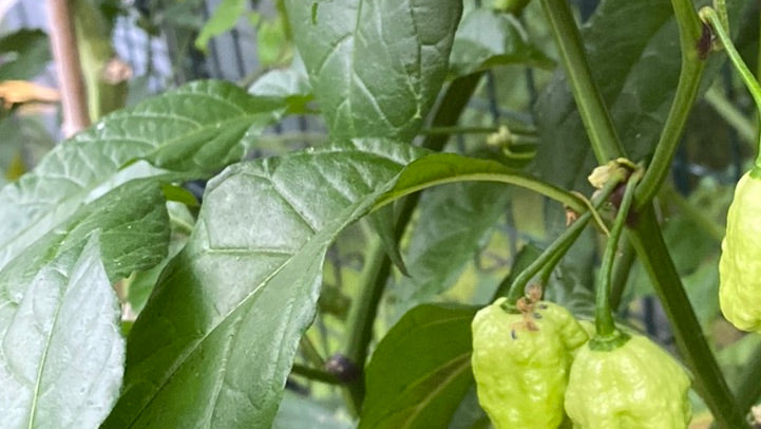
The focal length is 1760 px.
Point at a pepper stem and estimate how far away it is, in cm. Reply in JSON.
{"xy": [608, 266], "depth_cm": 37.2}
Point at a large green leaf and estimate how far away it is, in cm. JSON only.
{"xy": [244, 311], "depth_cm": 38.8}
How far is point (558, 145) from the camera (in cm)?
50.2
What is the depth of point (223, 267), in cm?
39.8
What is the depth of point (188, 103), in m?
0.51
